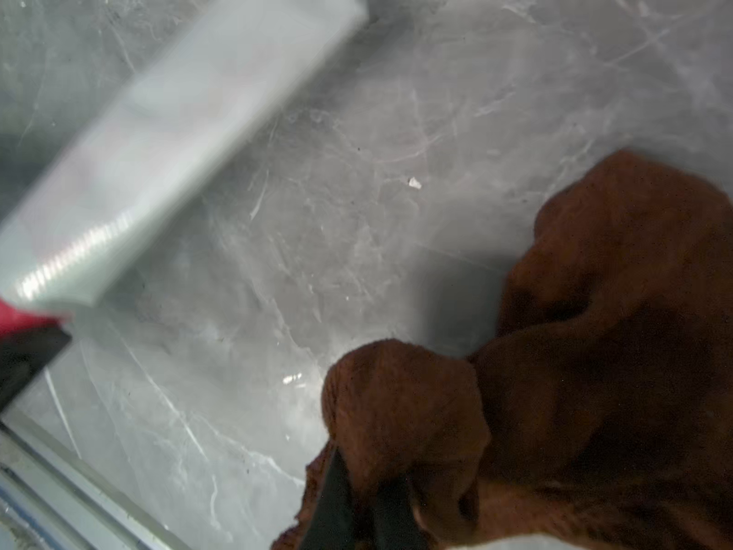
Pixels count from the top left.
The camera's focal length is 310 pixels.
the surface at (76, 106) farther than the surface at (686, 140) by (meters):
0.103
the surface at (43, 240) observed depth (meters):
0.109
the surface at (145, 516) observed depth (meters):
0.203
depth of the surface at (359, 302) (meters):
0.153
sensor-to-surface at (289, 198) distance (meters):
0.163
